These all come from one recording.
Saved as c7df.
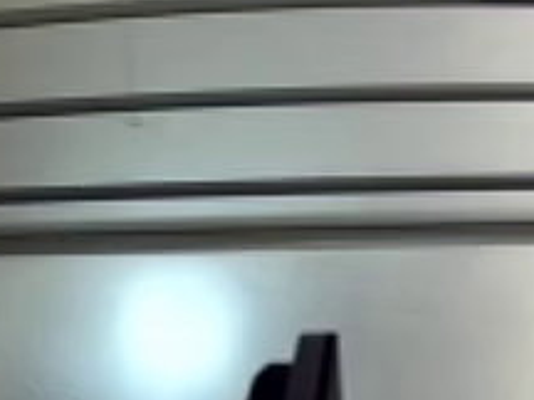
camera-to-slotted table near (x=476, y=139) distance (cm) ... 48
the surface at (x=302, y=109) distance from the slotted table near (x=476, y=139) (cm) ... 9
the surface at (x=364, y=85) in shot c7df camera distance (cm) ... 48
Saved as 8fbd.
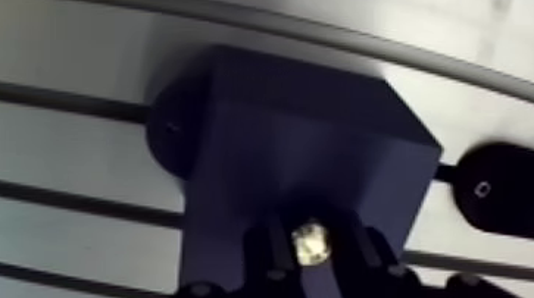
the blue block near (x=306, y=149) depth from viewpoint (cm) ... 18
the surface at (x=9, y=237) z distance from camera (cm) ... 26
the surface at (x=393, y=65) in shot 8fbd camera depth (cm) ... 24
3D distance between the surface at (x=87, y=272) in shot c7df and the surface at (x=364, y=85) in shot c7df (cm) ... 18
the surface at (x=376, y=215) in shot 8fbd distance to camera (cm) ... 19
